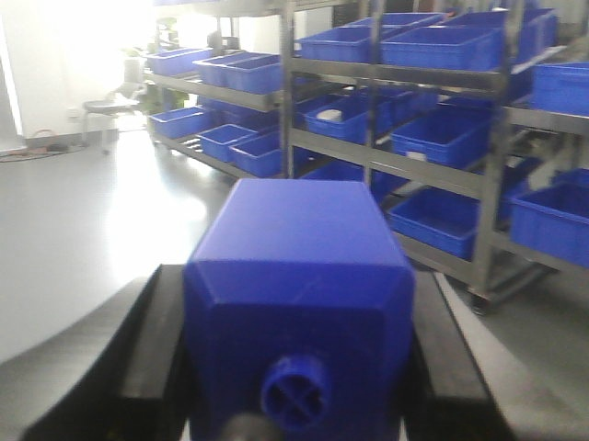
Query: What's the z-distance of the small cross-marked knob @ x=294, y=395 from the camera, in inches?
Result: It's about 3.1 in away.
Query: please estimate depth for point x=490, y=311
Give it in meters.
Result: I'd estimate 1.855 m.
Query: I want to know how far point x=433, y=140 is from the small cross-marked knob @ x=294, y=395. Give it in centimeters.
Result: Roughly 228.7 cm.
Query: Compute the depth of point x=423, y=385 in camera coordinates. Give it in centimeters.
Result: Point x=423, y=385 sits about 7.4 cm away.
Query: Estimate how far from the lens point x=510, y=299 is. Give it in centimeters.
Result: About 193.0 cm from the camera.
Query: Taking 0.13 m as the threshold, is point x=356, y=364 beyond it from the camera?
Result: No
